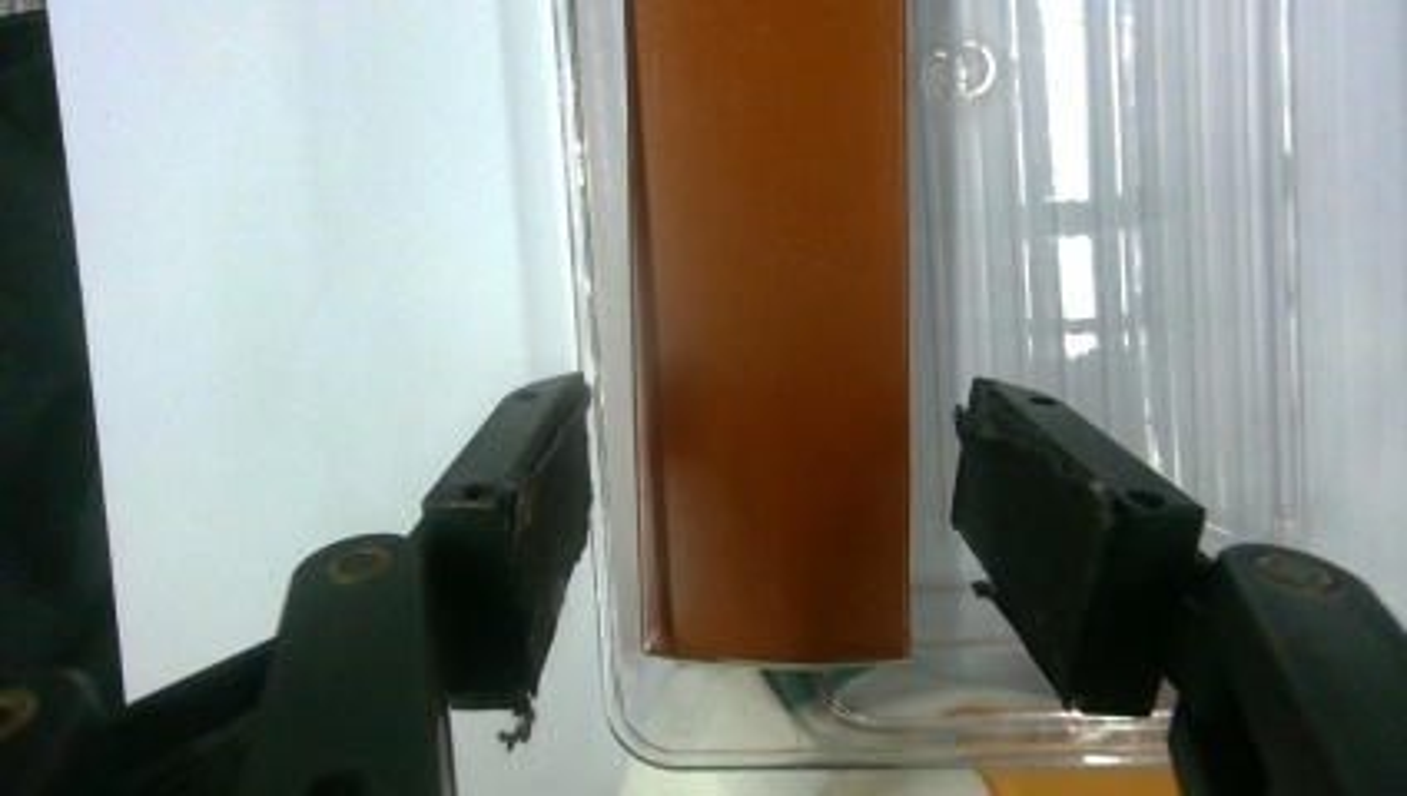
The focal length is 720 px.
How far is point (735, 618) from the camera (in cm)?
12.6
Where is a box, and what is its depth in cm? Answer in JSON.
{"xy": [771, 333], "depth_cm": 12.1}
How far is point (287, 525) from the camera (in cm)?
20.4
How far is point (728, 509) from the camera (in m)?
0.12
